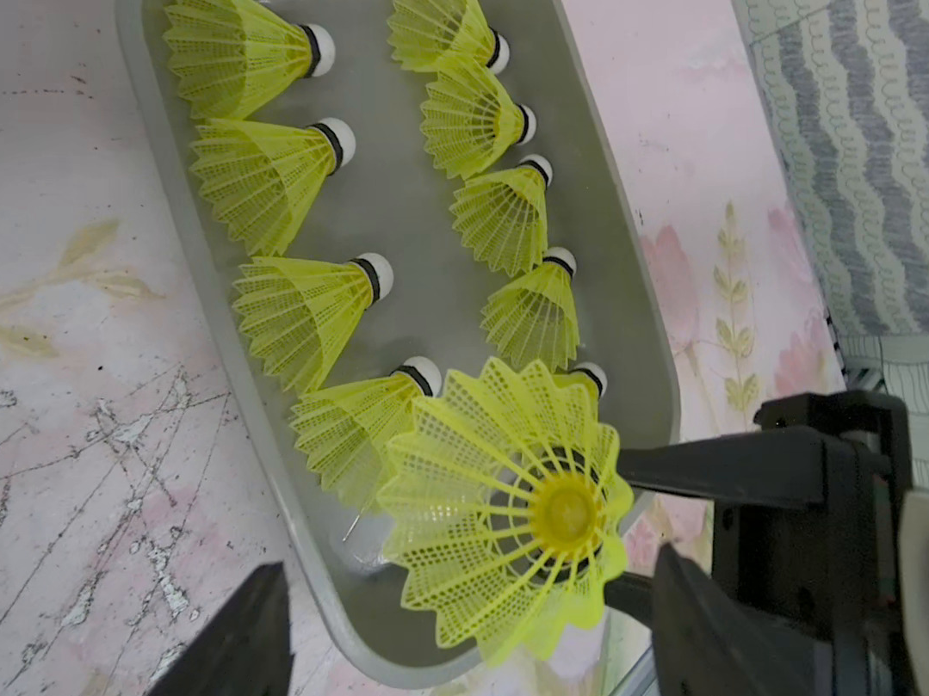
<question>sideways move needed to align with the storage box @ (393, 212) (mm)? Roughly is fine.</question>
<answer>48 mm left.</answer>
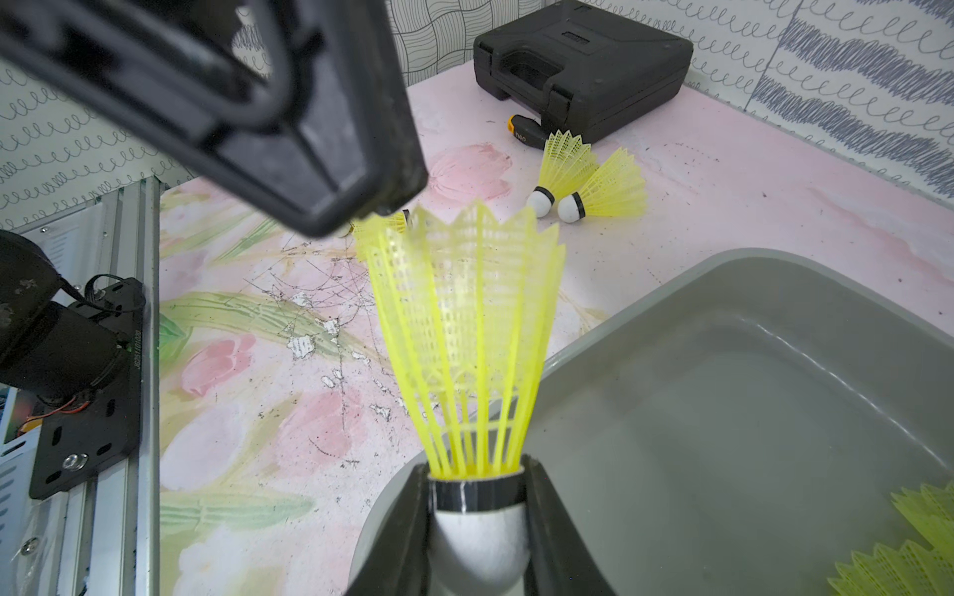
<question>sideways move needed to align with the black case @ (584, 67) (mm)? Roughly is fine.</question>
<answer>129 mm right.</answer>
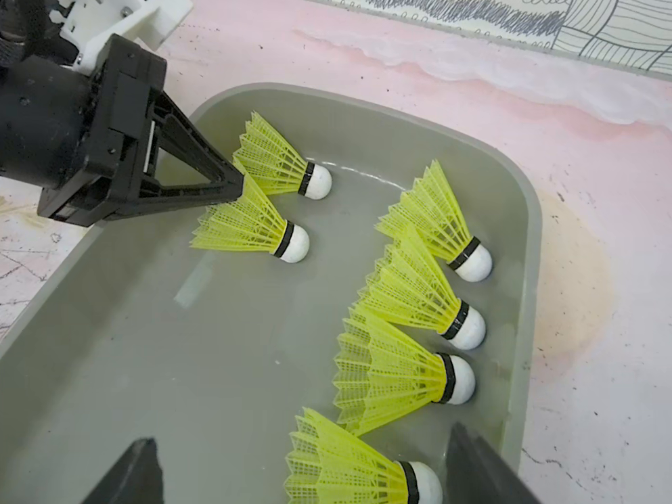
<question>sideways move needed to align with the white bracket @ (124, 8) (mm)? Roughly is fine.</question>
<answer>102 mm left.</answer>
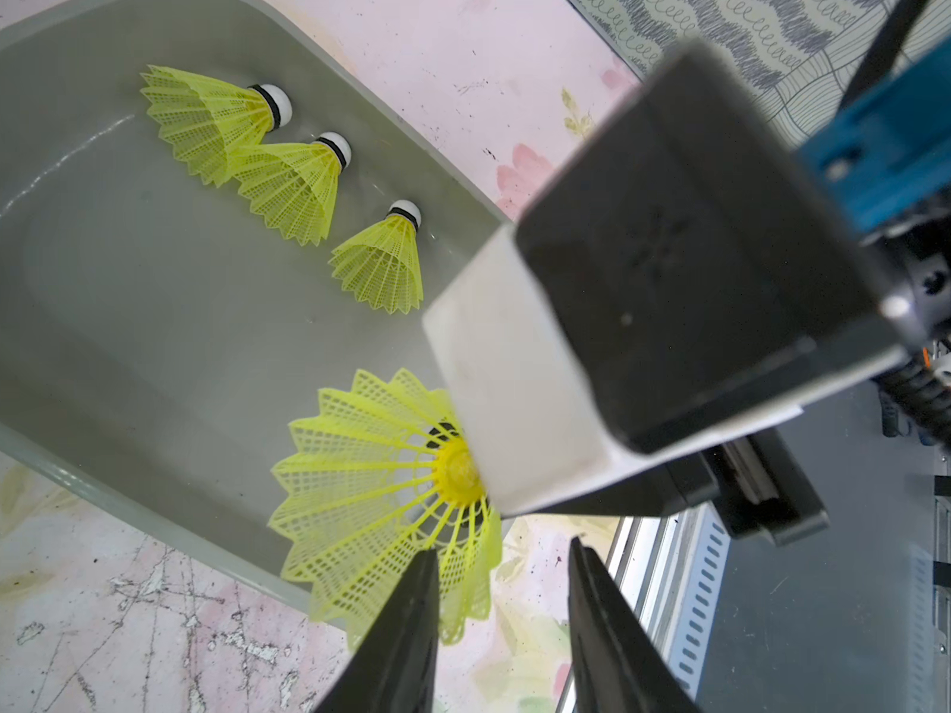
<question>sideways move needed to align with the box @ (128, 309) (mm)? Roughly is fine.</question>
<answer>227 mm left.</answer>
